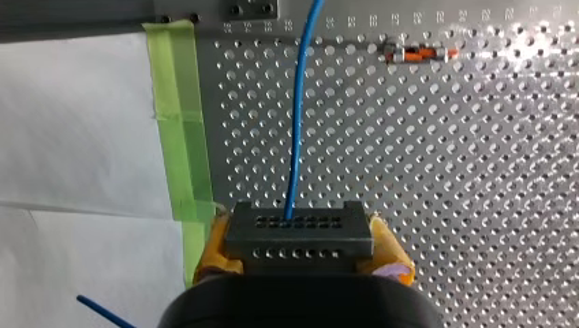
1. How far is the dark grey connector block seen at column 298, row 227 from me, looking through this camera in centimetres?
12.2
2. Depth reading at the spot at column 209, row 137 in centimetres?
44.1
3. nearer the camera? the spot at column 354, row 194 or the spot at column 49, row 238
spot at column 354, row 194
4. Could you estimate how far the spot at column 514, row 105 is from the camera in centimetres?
39.4
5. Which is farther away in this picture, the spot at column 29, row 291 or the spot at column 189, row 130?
spot at column 29, row 291
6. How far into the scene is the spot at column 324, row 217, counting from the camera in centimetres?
12.5
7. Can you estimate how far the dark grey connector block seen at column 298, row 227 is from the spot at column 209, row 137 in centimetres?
33.7
